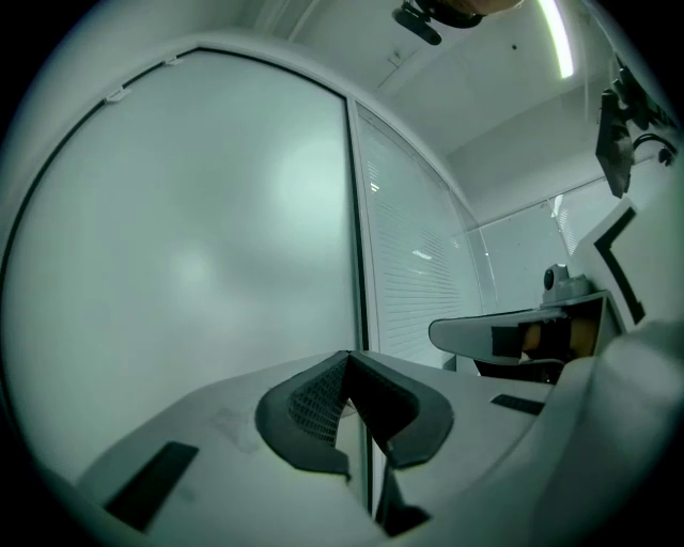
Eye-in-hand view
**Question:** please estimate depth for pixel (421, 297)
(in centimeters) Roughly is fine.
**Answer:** 55 centimeters

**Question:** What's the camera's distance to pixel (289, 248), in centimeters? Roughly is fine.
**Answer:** 32 centimeters

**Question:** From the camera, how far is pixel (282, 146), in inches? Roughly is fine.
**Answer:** 14 inches

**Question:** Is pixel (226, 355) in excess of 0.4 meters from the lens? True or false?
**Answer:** false

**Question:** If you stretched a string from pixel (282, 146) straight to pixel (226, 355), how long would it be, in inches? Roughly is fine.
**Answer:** 20 inches

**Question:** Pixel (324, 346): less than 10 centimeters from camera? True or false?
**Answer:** false

